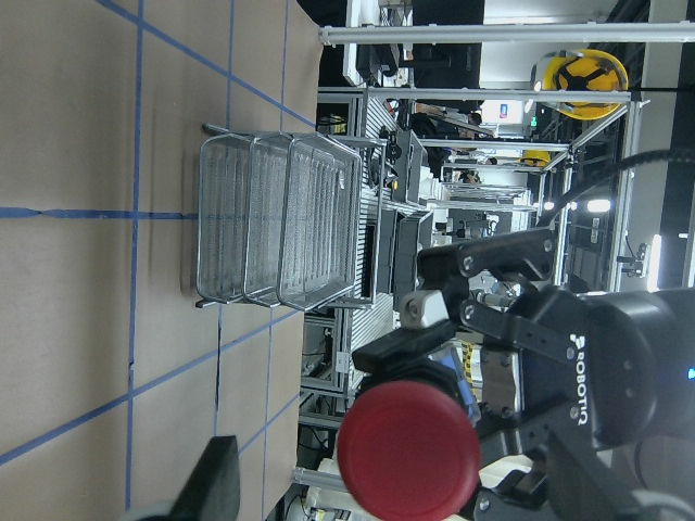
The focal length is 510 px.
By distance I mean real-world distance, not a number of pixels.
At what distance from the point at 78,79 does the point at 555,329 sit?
1.722 feet

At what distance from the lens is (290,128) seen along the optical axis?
1.107 m

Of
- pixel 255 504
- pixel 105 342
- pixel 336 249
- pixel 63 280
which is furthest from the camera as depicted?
pixel 255 504

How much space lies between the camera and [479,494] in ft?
0.689

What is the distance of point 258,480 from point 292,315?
0.387 metres

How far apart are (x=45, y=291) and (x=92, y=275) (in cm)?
6.8

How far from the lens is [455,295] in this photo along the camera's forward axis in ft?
0.701

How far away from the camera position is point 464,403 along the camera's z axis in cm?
18.0

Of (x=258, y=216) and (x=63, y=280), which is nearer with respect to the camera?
(x=63, y=280)

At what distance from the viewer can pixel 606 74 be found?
1613 mm

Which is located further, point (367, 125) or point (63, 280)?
point (367, 125)

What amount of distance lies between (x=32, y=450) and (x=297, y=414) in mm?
908

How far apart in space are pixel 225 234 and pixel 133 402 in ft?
0.916

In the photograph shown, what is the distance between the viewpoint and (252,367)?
41.85 inches

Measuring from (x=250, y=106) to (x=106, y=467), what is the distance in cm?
61.1

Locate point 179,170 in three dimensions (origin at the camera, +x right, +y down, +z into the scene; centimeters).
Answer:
(-25.1, -12.6, 72.3)

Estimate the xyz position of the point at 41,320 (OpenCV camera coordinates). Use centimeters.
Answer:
(-32.1, 6.3, 51.7)

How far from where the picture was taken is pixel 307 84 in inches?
46.03

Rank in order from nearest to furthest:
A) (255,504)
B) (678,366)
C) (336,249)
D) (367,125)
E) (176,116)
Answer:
(678,366) → (176,116) → (336,249) → (255,504) → (367,125)

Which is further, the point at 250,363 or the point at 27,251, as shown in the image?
the point at 250,363

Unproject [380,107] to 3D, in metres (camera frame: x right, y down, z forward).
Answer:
(0.097, -0.605, 2.034)

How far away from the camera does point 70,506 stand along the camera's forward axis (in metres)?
0.591

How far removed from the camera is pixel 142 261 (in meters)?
0.667
